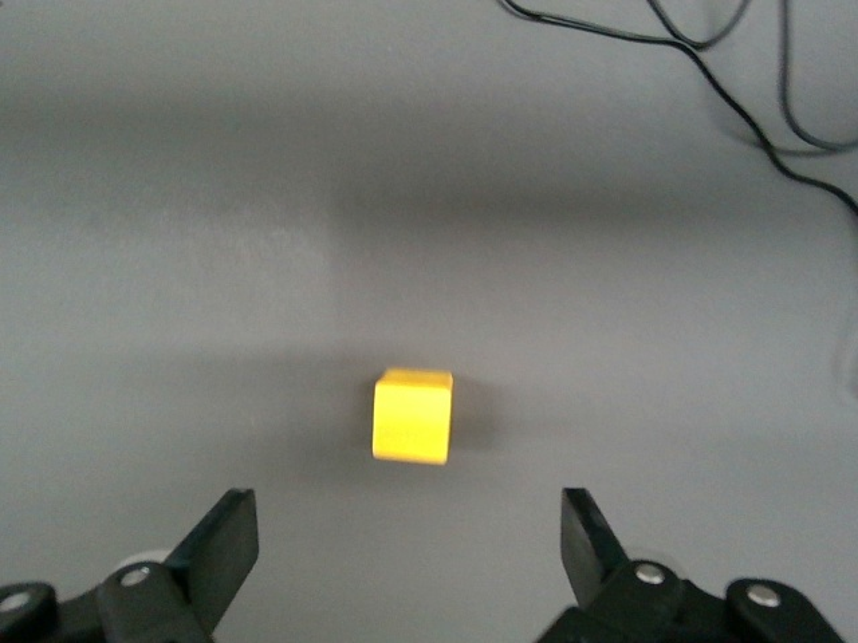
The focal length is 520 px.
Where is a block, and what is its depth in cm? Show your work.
Location: (412, 417)
Edges: (371, 413), (451, 418)
Apparent span = sqrt((451 - 371)^2 + (418 - 413)^2) = 80 px
Actual span ≈ 5.3 cm
Depth = focal length * actual span / apparent span = 520 * 5.3 / 80 = 34.5 cm
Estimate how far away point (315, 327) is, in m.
0.393
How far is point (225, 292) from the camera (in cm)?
39.4
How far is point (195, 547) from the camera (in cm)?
11.7
